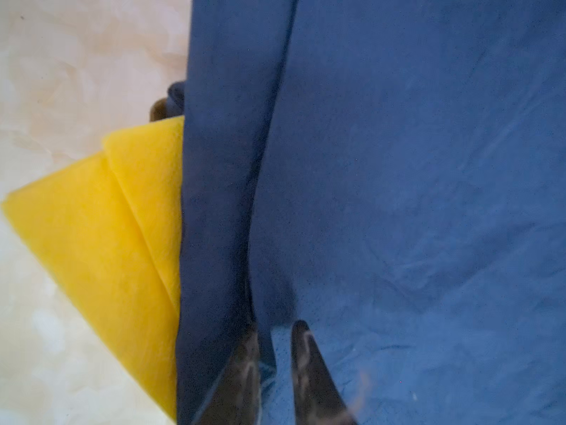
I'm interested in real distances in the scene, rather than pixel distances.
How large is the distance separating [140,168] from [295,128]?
6.8 centimetres

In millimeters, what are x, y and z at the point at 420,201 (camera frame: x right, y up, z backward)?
(67, 5, -119)

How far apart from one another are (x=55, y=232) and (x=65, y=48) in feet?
0.389

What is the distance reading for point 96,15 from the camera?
117 millimetres

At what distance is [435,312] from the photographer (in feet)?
0.405

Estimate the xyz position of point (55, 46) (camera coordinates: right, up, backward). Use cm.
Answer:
(-12.0, 8.2, -11.6)

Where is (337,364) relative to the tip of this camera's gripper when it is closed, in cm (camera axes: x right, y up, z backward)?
(3.2, -2.4, -2.8)

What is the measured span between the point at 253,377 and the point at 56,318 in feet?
0.438

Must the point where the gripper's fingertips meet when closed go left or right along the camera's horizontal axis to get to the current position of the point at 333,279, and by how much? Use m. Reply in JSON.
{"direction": "right", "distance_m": 0.029}

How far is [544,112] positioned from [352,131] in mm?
94

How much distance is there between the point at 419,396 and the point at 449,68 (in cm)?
15.3

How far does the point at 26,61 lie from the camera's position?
0.378 ft

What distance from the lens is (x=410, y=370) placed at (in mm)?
127

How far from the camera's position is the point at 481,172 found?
120 millimetres

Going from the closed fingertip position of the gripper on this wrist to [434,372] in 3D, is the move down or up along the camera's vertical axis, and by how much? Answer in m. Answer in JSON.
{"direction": "down", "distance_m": 0.030}

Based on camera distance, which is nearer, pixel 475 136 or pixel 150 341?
pixel 150 341

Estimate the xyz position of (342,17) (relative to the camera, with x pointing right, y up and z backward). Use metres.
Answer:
(0.026, 0.080, -0.102)

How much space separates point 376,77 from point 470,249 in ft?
0.299

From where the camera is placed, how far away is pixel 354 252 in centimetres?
11.9

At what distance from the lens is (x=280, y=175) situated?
0.110 meters

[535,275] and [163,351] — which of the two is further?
[535,275]

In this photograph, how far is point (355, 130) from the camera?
4.41 inches

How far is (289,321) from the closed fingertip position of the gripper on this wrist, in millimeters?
22

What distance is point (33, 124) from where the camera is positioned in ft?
0.390

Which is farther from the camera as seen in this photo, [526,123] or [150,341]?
[526,123]
